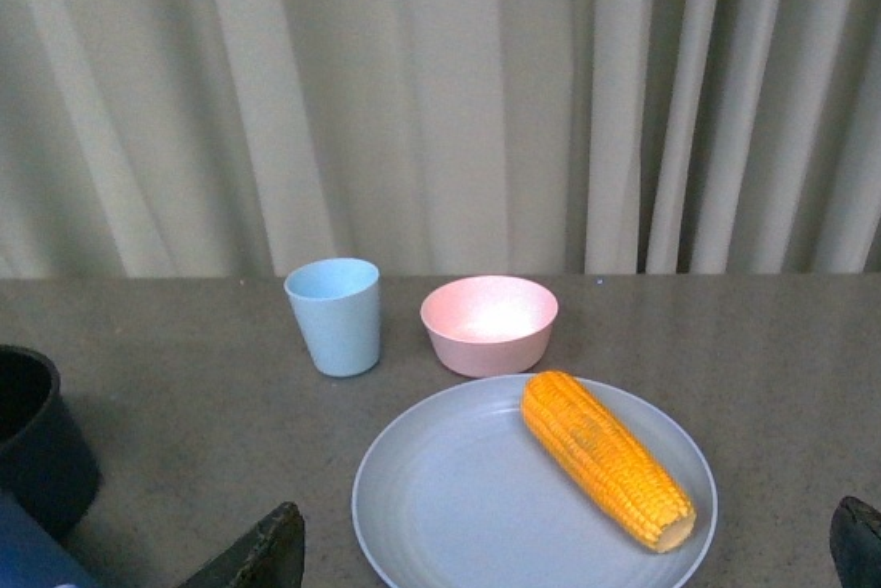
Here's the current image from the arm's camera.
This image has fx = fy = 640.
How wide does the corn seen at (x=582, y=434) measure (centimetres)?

Probably around 4.4 centimetres.

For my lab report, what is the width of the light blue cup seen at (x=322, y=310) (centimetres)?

It measures about 6.8 centimetres.

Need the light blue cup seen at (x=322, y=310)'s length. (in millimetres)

around 105 millimetres

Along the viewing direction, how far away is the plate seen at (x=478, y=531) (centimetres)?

Roughly 40.2 centimetres from the viewpoint.

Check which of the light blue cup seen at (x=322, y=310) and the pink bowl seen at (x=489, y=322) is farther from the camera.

I'd go with the pink bowl.

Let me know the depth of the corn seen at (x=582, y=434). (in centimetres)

The depth is 41.3 centimetres.

